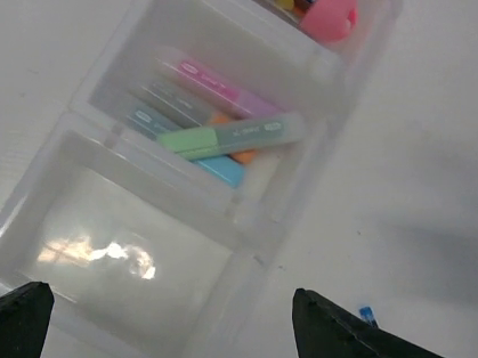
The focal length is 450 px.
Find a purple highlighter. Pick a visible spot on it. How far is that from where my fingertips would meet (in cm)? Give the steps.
Where the fingertips would meet: pixel (168, 296), depth ≈ 14.9 cm
Purple highlighter: pixel (234, 99), depth ≈ 35.7 cm
Forward = object depth − fingertip depth = 35.7 − 14.9 = 20.8 cm
Right of the fingertips ≈ 4.4 cm
Down from the fingertips ≈ -13.3 cm
Straight-line distance = √(forward² + right² + down²) = √(20.8² + 4.4² + (-13.3)²) = 25.1 cm
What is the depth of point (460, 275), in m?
0.404
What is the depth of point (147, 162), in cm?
28.2
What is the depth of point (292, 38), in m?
0.303
